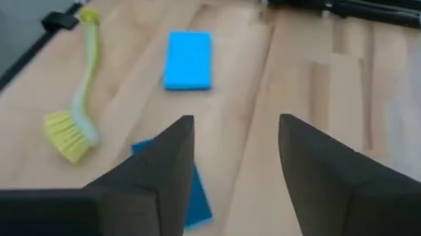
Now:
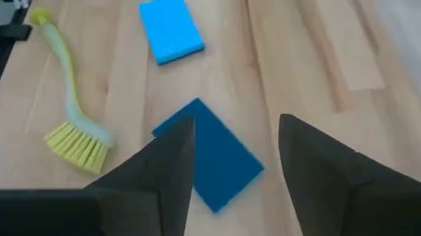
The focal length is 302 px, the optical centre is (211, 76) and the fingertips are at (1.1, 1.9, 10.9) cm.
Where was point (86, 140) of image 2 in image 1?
[75, 131]
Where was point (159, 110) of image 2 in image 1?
[145, 129]
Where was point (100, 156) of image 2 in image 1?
[81, 149]
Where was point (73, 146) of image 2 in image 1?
[63, 132]
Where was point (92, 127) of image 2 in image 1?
[85, 122]
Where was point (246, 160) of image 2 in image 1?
[200, 203]
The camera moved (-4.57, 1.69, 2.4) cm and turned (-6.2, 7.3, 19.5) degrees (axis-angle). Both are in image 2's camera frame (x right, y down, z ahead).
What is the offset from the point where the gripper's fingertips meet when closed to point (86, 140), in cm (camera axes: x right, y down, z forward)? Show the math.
Match in image 1: (75, 131)
Lens distortion: small
Without the rotation = (75, 131) rotated by (6.2, -7.3, -19.5) degrees = (53, 151)
Shift in x = 53 - 86 = -33 px
Pixels from centre = 53 - 211 = -158 px
Depth = (focal length · move right - pixels from centre · move ahead) / shift = (302 · (-4.57) - (-158) · 2.4) / (-33) = (-1380.14 - (-379.2)) / (-33) = -1000.94 / (-33) = 30.3 cm
Right of the camera = (x - centre x) · depth / focal length = (86 - 211) · 30.3 / 302 = -12.5 cm
Down from the camera = (y - centre y) · depth / focal length = (140 - 76) · 30.3 / 302 = 6.4 cm
From the fingertips = (right, down, depth) - fingertips = (-12.5, 6.4, 30.3) - (1.1, 1.9, 10.9) = (-13.6, 4.5, 19.4) cm
If I closed now, would that point be between the fingertips? no
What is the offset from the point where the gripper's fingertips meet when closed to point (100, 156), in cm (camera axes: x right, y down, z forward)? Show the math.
Match in image 1: (81, 149)
Lens distortion: small
Without the rotation = (81, 149) rotated by (6.2, -7.3, -19.5) degrees = (66, 166)
Shift in x = 66 - 100 = -34 px
Pixels from centre = 66 - 211 = -145 px
Depth = (focal length · move right - pixels from centre · move ahead) / shift = (302 · (-4.57) - (-145) · 2.4) / (-34) = (-1380.14 - (-348)) / (-34) = -1032.14 / (-34) = 30.4 cm
Right of the camera = (x - centre x) · depth / focal length = (100 - 211) · 30.4 / 302 = -11.2 cm
Down from the camera = (y - centre y) · depth / focal length = (156 - 76) · 30.4 / 302 = 8.1 cm
From the fingertips = (right, down, depth) - fingertips = (-11.2, 8.1, 30.4) - (1.1, 1.9, 10.9) = (-12.3, 6.2, 19.5) cm
If I closed now, would that point be between the fingertips? no
